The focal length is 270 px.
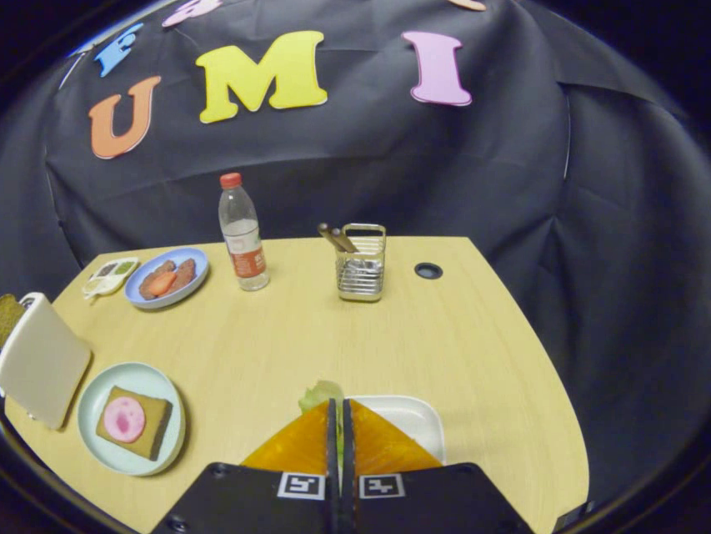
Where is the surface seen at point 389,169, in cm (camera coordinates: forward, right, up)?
(68.9, 9.5, 30.7)

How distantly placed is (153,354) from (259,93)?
0.738 m

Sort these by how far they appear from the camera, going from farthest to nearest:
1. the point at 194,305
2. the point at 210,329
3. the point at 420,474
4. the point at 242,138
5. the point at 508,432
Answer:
the point at 242,138, the point at 194,305, the point at 210,329, the point at 508,432, the point at 420,474

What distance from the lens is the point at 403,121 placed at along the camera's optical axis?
0.606 meters

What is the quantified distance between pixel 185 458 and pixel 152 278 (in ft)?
1.486

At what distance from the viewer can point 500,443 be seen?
200 mm

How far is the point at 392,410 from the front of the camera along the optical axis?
25.3cm

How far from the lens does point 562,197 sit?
63.9cm

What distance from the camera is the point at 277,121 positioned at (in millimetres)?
596

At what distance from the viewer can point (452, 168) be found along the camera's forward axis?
68.6cm

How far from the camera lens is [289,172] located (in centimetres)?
67.6

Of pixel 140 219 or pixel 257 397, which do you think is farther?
pixel 140 219

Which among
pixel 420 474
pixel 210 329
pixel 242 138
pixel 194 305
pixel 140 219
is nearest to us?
pixel 420 474

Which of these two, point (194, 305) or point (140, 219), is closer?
point (194, 305)

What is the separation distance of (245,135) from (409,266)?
1.927 ft

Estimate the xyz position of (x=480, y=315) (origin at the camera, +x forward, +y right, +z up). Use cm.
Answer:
(40.8, 21.0, -9.0)

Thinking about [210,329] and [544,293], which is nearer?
[210,329]

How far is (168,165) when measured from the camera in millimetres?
613

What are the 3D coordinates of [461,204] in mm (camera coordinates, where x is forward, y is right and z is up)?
(745, 318, 221)

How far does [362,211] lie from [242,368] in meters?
0.582

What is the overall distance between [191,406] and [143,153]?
0.838m

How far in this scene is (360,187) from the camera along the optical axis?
71.5 cm

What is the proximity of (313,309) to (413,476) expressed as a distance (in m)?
0.383
